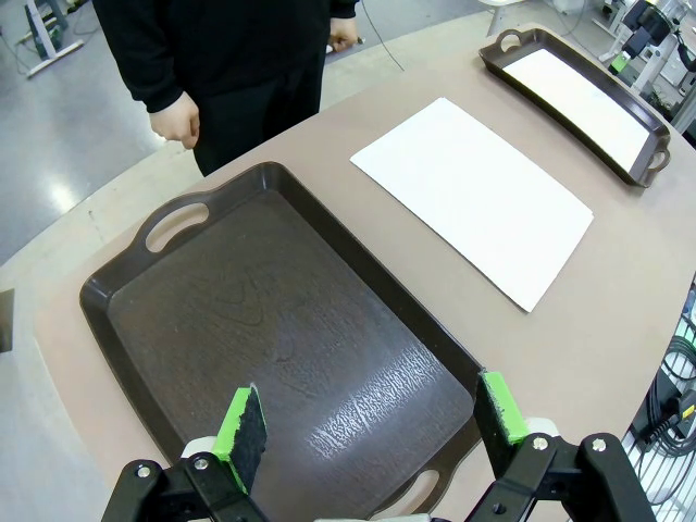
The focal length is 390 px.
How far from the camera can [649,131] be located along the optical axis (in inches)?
23.98

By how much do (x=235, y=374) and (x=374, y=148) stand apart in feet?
1.113

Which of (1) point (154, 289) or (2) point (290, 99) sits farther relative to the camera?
(2) point (290, 99)

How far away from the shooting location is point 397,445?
0.350 metres

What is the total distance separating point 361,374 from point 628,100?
0.777 meters

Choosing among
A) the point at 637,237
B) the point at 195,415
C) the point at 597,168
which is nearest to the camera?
the point at 195,415

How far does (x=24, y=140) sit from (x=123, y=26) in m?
1.908

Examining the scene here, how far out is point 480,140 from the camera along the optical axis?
542mm

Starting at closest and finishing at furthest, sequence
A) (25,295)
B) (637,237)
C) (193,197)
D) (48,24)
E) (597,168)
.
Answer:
(193,197) → (637,237) → (597,168) → (25,295) → (48,24)

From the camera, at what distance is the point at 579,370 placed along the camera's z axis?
1.304ft

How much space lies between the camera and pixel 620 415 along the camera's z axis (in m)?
0.374

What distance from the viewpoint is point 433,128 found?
54.3 cm

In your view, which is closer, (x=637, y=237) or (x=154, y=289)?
(x=154, y=289)

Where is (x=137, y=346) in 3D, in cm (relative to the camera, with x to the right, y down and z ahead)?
(-22.4, 8.5, 37.4)

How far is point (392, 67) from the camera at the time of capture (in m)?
1.890

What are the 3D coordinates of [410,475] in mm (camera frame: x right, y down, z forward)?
(60, 200, 337)

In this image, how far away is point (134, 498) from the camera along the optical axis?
70mm

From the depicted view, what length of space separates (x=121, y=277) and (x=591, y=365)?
562 mm

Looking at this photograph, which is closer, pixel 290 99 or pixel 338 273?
pixel 338 273

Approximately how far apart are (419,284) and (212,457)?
14.29 inches

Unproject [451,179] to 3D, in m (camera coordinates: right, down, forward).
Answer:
(0.139, -0.116, 0.502)

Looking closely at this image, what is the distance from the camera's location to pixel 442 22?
217.6cm

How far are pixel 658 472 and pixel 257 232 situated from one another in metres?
1.326
